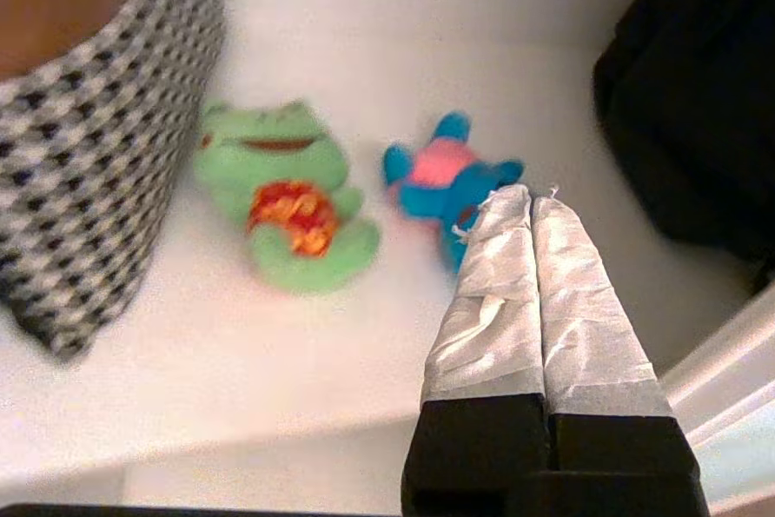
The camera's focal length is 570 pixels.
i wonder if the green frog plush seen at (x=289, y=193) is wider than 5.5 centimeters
yes
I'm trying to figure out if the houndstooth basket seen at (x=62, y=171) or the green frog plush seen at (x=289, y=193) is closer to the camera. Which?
houndstooth basket
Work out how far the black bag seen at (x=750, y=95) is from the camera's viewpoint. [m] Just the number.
0.590
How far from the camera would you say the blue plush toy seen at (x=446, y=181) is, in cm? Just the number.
52.0
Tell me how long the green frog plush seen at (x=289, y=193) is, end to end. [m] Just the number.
0.188
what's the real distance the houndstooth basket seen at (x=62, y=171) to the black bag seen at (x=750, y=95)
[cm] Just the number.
59.9
